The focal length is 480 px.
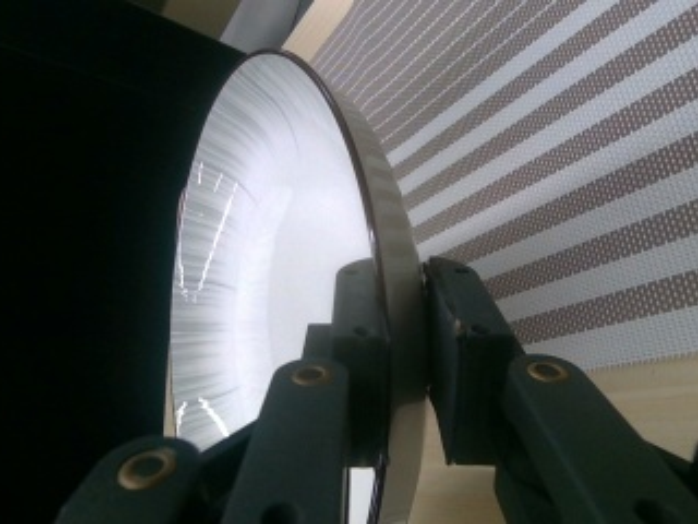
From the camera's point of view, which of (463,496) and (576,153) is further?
(463,496)

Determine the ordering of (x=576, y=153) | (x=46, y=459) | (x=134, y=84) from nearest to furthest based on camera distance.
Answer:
(x=576, y=153), (x=46, y=459), (x=134, y=84)

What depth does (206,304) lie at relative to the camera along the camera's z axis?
24.4 cm

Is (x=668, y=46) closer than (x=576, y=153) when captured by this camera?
Yes

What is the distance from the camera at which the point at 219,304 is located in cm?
24.1

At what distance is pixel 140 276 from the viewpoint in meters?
1.434

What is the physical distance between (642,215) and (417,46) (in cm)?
18.6

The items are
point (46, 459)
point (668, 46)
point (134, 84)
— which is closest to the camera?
point (668, 46)

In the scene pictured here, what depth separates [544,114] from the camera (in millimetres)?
214

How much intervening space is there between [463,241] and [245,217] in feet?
0.360

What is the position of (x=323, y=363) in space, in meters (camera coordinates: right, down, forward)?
(-0.004, 0.015, 0.072)

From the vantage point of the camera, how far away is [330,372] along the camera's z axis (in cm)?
7.0

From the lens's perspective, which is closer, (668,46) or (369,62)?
(668,46)

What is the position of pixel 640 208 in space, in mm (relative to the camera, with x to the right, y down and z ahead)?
(108, -20, 173)

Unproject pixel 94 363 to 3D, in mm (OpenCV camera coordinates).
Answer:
(-711, 284, 1336)

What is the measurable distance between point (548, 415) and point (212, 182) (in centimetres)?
20.1

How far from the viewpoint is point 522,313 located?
8.20 inches

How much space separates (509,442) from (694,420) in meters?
0.119

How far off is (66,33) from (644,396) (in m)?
1.626

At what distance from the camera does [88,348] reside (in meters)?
1.335

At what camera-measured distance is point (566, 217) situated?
0.648ft

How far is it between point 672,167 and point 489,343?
0.456ft

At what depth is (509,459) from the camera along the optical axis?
0.234ft
